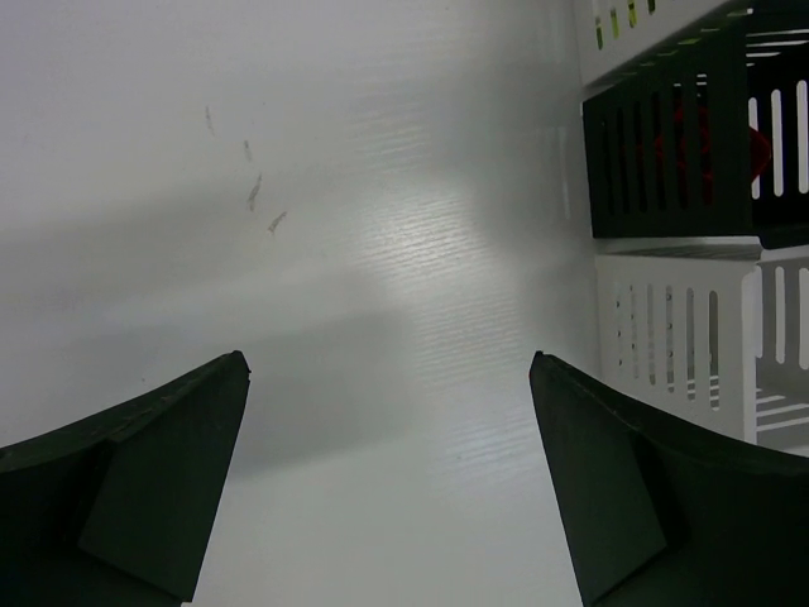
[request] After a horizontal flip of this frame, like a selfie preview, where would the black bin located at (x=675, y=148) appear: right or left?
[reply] Left.
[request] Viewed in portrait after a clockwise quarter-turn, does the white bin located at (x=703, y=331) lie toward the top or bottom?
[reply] Bottom.
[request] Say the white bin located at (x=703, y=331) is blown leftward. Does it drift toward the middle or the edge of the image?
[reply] The middle.
